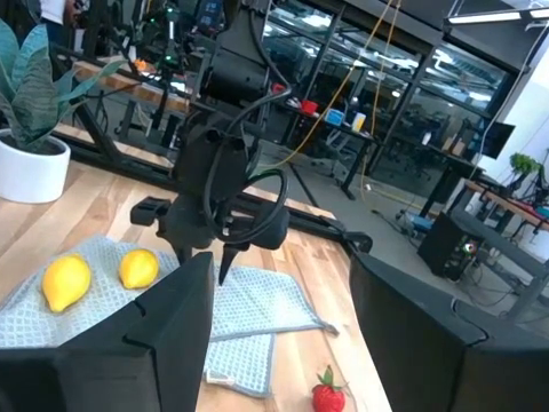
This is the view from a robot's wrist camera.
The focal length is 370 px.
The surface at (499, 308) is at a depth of eleven feet.
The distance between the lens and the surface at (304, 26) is thirteen feet.
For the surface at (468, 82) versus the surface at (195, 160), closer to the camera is the surface at (195, 160).
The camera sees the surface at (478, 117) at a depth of fourteen feet.
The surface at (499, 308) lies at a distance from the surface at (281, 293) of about twelve feet.
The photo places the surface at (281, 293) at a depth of two feet.
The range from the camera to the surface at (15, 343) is one foot.
